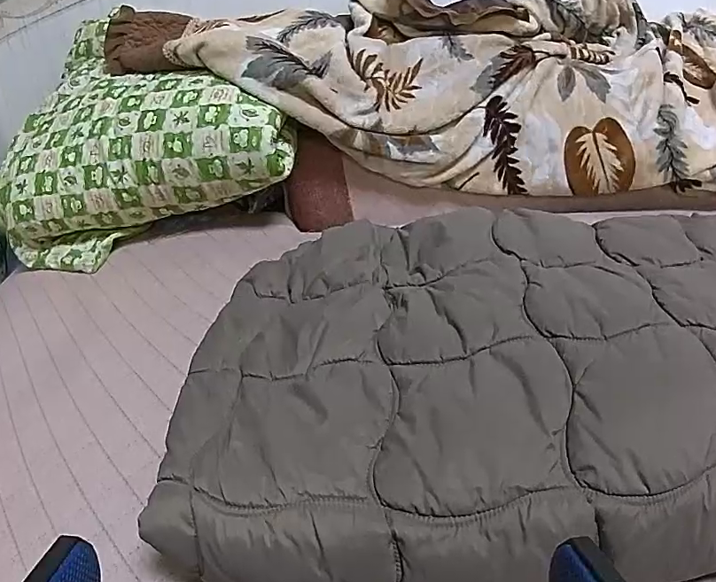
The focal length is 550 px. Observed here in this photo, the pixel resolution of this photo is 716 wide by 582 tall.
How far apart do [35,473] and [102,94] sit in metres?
0.627

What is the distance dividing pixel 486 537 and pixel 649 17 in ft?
3.537

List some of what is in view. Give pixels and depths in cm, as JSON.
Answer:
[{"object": "pink quilted sofa bed", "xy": [47, 395], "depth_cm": 49.2}, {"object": "grey quilted padded garment", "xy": [534, 395], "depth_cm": 27.0}, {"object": "leaf-print blanket", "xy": [508, 85], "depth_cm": 75.4}, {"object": "green checked pillow", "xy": [144, 156], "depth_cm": 71.2}]

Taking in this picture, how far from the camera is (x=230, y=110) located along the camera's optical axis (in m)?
0.703

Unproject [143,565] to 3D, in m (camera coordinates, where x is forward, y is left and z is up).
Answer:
(0.295, 0.137, -0.171)

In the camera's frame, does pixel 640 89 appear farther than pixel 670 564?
Yes

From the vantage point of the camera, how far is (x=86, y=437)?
1.384 feet

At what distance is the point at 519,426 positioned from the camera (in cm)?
25.6

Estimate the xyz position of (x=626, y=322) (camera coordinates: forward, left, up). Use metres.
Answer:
(0.304, -0.164, -0.013)

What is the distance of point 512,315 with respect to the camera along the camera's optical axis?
32.3 cm

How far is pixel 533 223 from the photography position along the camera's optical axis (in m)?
0.423

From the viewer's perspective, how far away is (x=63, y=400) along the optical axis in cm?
48.0

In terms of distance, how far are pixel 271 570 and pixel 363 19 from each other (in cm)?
88.4

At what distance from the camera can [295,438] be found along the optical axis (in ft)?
0.899

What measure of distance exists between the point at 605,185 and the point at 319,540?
68.7cm

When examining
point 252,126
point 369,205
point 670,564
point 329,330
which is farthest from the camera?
point 369,205

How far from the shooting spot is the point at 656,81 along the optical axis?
0.730 metres

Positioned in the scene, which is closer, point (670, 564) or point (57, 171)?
point (670, 564)
